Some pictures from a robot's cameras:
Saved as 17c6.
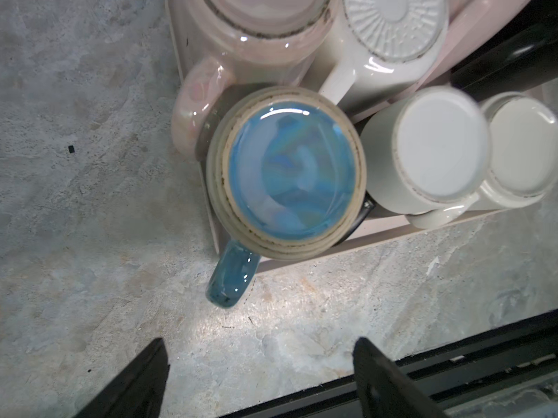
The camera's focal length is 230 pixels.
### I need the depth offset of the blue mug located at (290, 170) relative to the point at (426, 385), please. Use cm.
-14.7 cm

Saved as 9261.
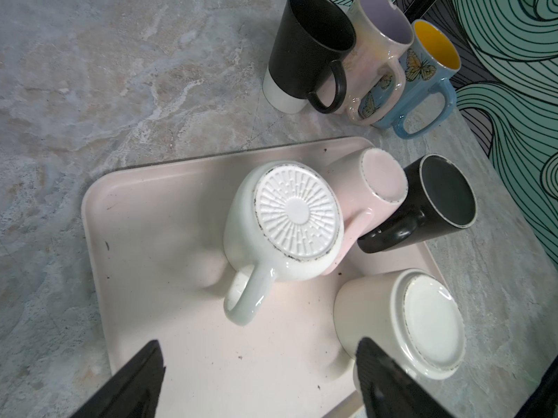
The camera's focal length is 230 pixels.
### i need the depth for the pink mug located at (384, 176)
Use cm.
21.2 cm

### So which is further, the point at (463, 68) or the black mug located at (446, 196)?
the point at (463, 68)

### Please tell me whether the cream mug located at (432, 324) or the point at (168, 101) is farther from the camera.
the point at (168, 101)

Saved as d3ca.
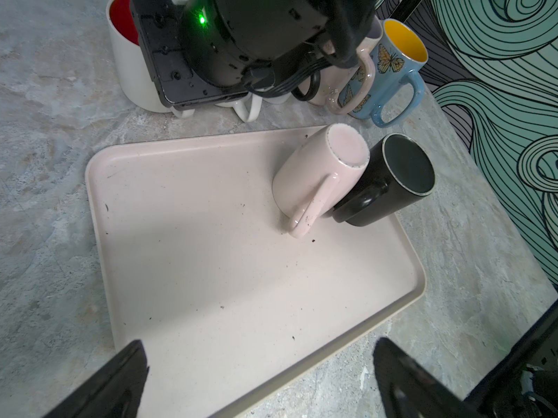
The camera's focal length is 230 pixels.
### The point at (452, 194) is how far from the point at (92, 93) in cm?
60.3 cm

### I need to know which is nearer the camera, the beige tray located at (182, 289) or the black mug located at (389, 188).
the beige tray

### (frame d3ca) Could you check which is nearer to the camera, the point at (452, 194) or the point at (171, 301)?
the point at (171, 301)

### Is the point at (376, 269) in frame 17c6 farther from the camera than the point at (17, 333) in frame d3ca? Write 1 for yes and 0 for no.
1

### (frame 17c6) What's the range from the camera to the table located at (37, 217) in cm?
18.8 cm

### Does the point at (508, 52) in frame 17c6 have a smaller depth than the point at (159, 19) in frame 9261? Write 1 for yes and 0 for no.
1

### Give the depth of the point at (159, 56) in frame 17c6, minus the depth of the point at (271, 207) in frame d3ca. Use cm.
-8.8 cm

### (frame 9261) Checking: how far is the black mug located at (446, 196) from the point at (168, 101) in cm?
31.6 cm

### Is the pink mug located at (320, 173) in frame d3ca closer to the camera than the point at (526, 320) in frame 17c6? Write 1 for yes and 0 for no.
1

